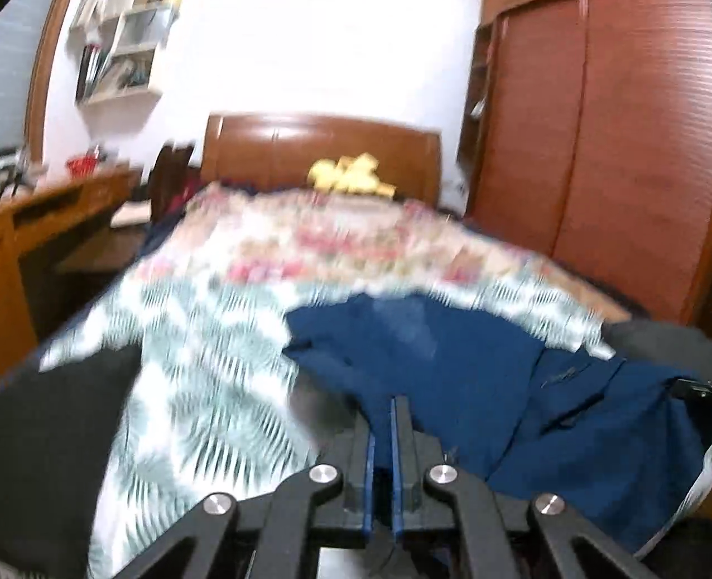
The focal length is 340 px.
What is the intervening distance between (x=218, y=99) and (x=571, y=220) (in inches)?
79.04

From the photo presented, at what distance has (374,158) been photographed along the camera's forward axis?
199.9 centimetres

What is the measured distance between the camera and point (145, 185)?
1646 mm

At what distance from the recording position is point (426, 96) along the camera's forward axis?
201.2cm

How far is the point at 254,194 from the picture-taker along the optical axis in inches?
66.07

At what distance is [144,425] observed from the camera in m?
0.33

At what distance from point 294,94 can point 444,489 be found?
7.281ft

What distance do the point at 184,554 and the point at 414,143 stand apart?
89.82 inches

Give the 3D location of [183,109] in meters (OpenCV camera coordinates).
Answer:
(-1.077, -1.122, 1.714)

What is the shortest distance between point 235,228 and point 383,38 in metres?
1.62

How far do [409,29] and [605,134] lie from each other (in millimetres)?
1547

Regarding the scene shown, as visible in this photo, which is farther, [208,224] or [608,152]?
[208,224]

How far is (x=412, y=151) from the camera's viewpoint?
81.21 inches

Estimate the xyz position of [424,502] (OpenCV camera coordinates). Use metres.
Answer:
(0.015, 0.049, 0.068)

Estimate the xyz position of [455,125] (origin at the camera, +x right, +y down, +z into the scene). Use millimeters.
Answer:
(665, -1154, 2130)

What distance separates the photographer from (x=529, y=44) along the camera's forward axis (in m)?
1.29

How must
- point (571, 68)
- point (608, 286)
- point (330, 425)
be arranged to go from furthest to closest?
point (571, 68)
point (608, 286)
point (330, 425)

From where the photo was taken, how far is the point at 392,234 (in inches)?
54.51

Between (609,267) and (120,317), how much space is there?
4.723 ft

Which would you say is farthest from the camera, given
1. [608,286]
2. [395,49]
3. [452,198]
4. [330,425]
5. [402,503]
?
[452,198]

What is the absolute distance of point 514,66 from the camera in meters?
1.44

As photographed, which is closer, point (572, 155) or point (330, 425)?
point (330, 425)

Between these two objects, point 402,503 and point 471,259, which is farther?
point 471,259
